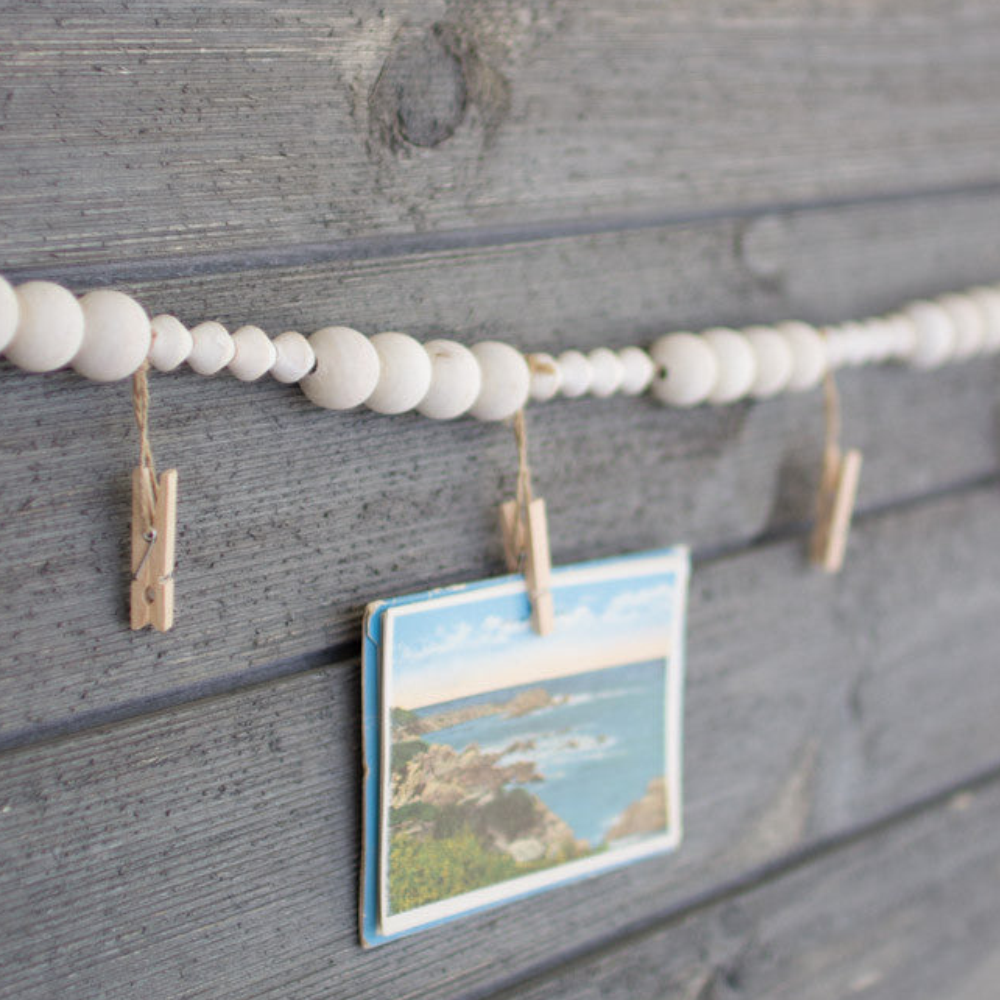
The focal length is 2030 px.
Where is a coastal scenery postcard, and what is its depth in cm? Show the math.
Location: (517, 739)
Endpoints: (360, 936), (686, 552)
Size in pixels = √((686 - 360)² + (936 - 552)²) = 504 px
Real size ≈ 13.8 cm
Depth = focal length · real size / size in pixels = 2030 · 13.8 / 504 = 55.6 cm
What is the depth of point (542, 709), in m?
0.56
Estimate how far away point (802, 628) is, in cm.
63.4
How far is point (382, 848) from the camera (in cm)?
53.1
